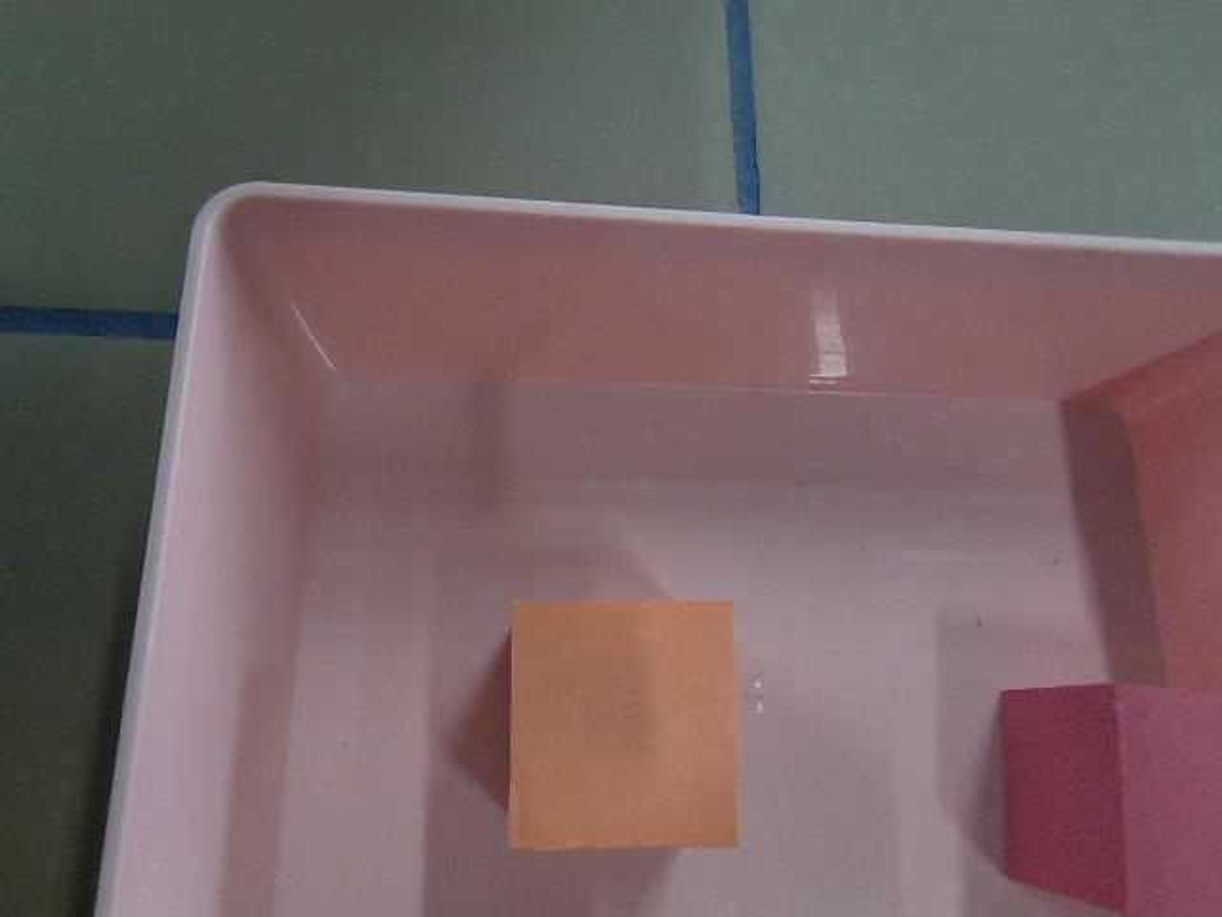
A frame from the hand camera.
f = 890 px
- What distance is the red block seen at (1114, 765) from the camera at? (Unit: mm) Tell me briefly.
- The camera sees the red block seen at (1114, 765) at a depth of 253mm.
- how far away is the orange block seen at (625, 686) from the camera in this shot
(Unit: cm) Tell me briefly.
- The camera is separated from the orange block seen at (625, 686) by 23.8cm.
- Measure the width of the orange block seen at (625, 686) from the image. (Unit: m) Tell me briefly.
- For the orange block seen at (625, 686), the width is 0.059m.
